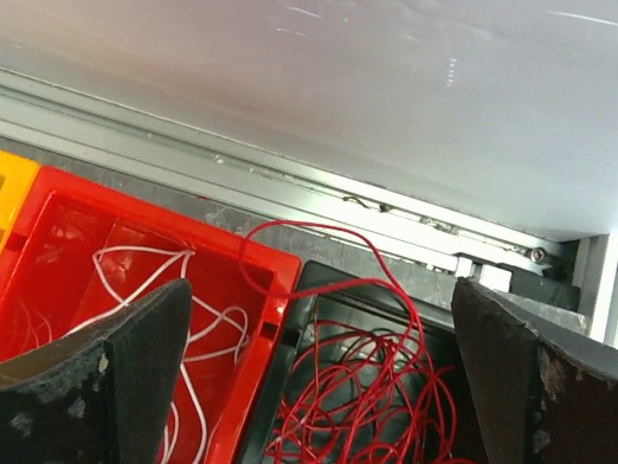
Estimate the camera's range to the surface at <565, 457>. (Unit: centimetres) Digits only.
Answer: 7.9
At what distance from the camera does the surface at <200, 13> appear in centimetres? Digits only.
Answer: 18.4
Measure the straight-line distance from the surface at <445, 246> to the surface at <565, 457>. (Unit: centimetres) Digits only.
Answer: 27.1
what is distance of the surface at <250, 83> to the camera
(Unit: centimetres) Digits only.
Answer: 23.5
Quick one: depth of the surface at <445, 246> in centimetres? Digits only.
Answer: 34.2
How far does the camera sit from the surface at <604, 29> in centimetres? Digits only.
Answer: 12.8
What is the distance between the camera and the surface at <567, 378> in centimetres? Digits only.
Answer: 7.9
